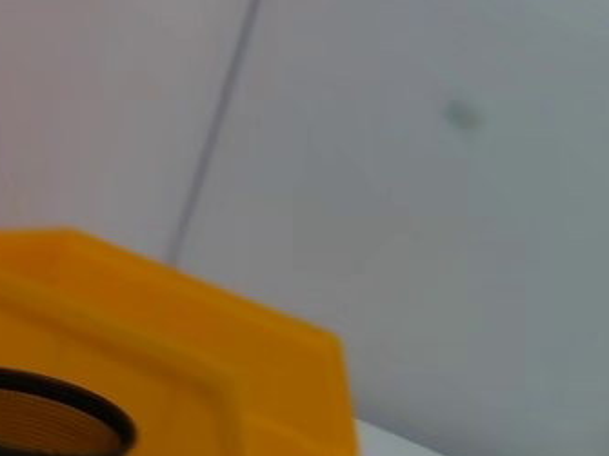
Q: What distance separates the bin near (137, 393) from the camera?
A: Depth: 507 mm.
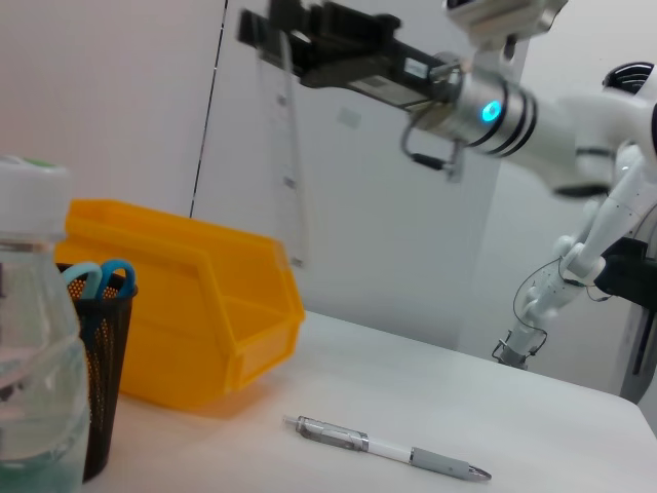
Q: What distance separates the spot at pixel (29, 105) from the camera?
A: Depth: 554 mm.
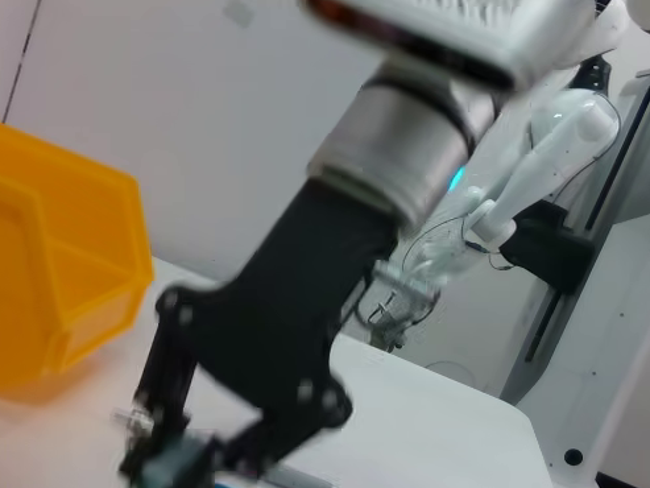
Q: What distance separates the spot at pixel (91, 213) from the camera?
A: Depth: 530 mm.
